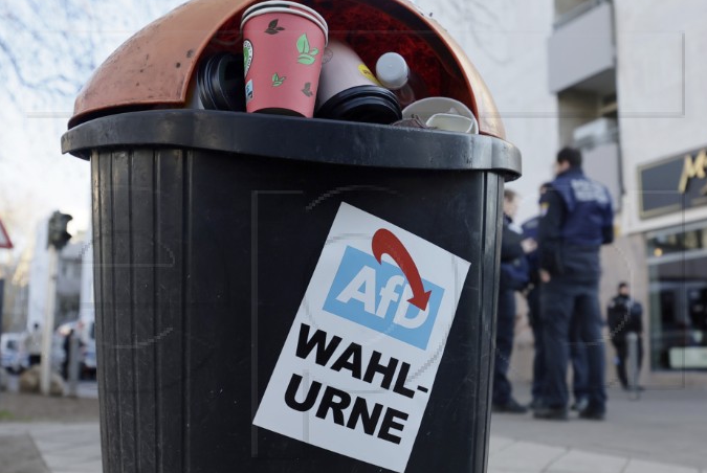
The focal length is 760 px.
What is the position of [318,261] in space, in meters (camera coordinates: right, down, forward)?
(-0.07, 0.05, 1.47)

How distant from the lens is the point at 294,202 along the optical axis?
4.78 ft

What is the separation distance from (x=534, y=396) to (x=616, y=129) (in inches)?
396

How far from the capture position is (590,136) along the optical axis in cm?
1612

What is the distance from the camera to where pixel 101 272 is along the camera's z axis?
162 cm

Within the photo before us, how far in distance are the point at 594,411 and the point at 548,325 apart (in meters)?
0.88

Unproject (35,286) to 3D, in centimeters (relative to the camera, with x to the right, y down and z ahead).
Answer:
(-405, 63, 962)

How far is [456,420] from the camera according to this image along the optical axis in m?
1.58

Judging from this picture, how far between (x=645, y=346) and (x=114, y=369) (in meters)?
13.9

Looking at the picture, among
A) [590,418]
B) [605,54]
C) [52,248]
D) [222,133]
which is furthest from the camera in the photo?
[605,54]

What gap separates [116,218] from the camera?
5.09 feet

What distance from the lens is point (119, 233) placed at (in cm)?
155

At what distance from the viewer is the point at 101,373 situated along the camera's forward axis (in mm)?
1669

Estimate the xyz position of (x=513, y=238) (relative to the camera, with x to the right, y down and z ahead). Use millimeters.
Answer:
(1315, 13, 6225)

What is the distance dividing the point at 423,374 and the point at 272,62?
27.1 inches

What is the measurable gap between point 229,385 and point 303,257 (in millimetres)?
279

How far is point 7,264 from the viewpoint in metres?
23.0

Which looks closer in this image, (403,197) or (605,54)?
(403,197)

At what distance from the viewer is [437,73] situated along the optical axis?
1948 mm

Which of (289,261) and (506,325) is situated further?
(506,325)

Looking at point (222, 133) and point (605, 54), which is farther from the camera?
point (605, 54)

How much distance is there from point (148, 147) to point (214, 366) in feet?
1.45

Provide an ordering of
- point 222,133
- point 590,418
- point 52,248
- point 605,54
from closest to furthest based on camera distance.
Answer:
1. point 222,133
2. point 590,418
3. point 52,248
4. point 605,54
